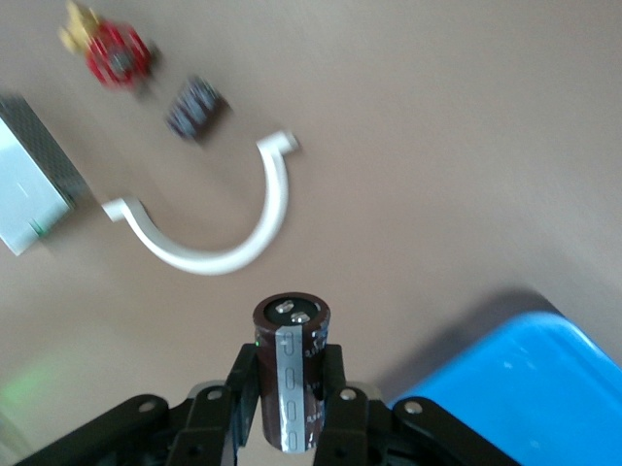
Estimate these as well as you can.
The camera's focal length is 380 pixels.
> In this picture, how far from the camera is the spot at (287, 63)?
~31.3 cm.
> Which would the camera see as farther away: the spot at (336, 279) or the upright dark cylindrical electrolytic capacitor at pixel (290, 373)?
The spot at (336, 279).
> Along the viewing direction, how far away is the spot at (371, 188)?
~32.9 cm.
